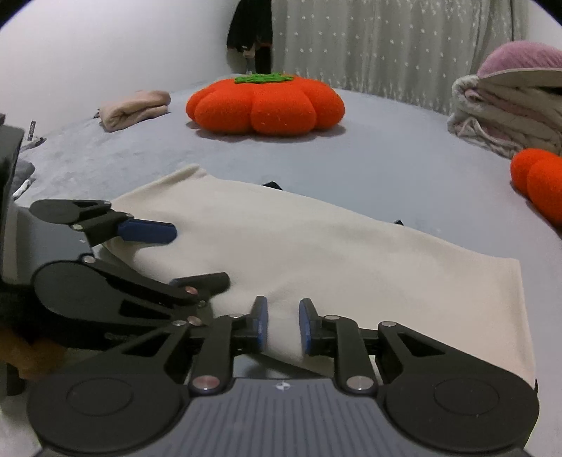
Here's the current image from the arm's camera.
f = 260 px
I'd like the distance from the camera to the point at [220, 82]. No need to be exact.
Looking through the camera, the point at [220, 82] is about 56 centimeters away.
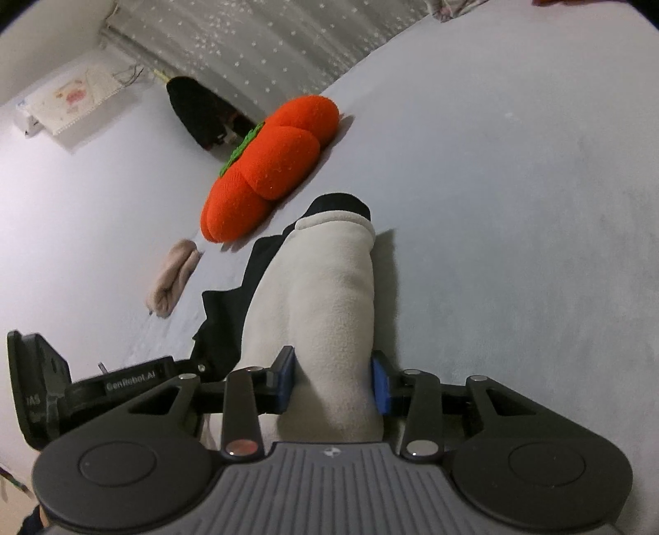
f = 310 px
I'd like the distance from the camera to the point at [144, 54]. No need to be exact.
Looking through the camera, the point at [144, 54] is about 182 centimeters away.
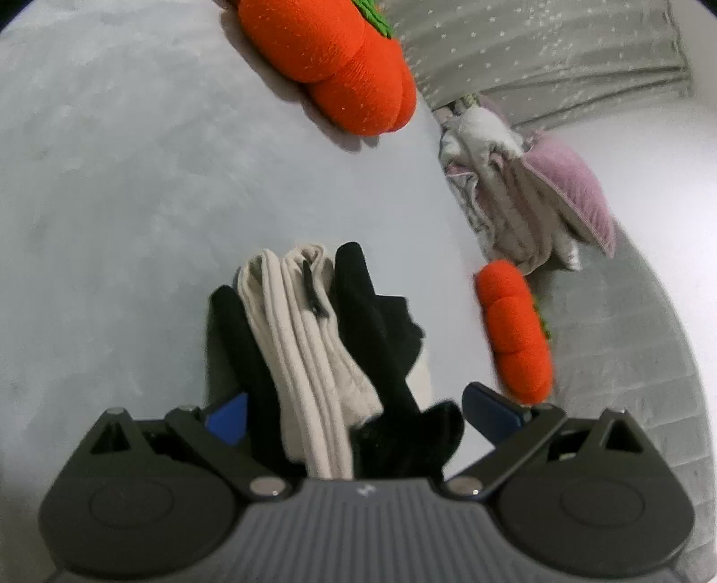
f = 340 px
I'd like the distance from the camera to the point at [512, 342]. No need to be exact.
Looking through the camera, the point at [512, 342] is about 67 centimeters away.
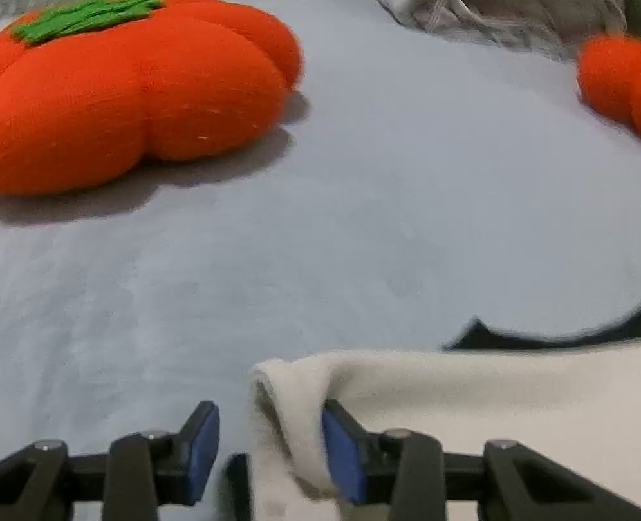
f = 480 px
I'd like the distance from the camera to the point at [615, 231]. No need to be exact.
Looking through the camera, the point at [615, 231] is about 34 centimeters away.
